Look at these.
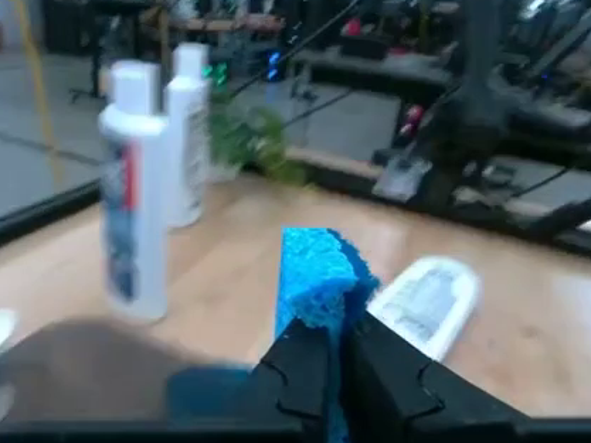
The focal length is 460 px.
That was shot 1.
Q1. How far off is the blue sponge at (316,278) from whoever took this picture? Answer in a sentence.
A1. From where the picture was taken, the blue sponge at (316,278) is about 9.5cm away.

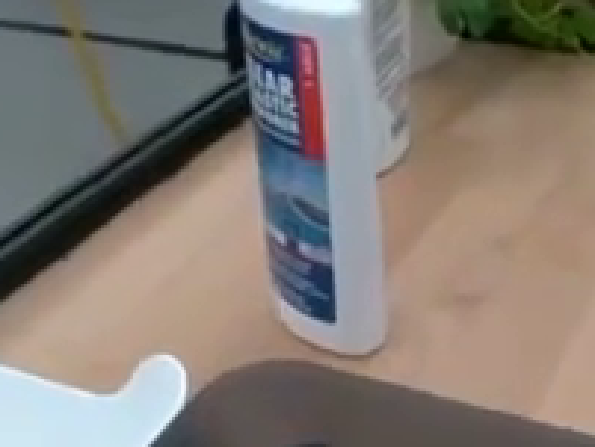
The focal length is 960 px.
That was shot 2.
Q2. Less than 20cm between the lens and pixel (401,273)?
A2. nope

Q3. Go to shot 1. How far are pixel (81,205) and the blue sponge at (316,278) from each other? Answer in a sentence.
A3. The distance from pixel (81,205) to the blue sponge at (316,278) is 46.8cm.

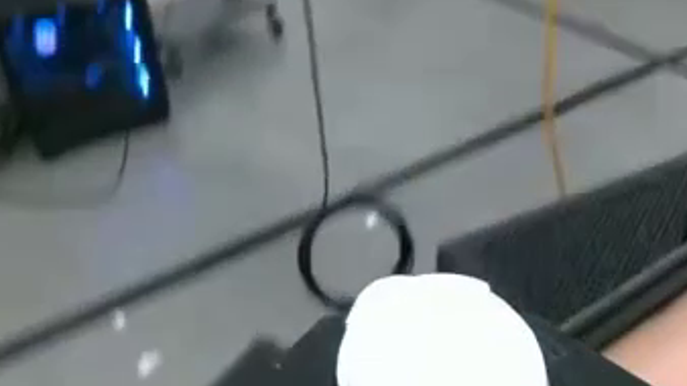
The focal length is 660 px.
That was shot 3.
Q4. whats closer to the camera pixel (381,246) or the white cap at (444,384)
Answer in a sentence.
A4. Of pixel (381,246) and the white cap at (444,384), the shallower in depth is the white cap at (444,384).

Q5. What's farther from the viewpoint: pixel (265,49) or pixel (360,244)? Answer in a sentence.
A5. Comparing pixel (360,244) and pixel (265,49), the more distant object is pixel (265,49).

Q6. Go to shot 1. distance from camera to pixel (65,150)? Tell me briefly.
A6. The camera depth at pixel (65,150) is 321.9cm.

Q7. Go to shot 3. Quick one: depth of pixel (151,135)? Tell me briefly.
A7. Pixel (151,135) is at a depth of 245.7cm.

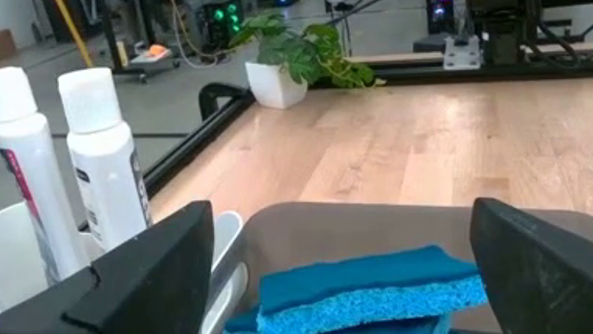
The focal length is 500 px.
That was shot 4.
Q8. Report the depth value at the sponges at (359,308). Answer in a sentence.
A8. The sponges at (359,308) have a depth from the camera of 23.2cm.

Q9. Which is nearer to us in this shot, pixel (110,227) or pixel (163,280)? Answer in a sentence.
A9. In the comparison between pixel (110,227) and pixel (163,280), the closer to the camera is pixel (163,280).

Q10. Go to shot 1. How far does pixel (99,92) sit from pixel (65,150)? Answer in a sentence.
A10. The segment joining pixel (65,150) and pixel (99,92) has a length of 145.4cm.

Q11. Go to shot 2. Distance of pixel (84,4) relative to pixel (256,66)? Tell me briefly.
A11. Between pixel (256,66) and pixel (84,4), the distance is 354.7cm.

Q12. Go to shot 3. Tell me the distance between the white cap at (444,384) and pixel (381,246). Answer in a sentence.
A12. As the crow flies, the white cap at (444,384) to pixel (381,246) is 177.0cm.

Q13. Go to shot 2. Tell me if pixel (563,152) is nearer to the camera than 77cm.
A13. yep

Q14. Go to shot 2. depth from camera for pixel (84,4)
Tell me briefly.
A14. The depth of pixel (84,4) is 375.6cm.

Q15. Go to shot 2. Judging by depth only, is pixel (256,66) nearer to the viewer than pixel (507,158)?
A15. yep

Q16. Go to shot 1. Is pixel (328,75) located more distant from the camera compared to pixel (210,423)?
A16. yep

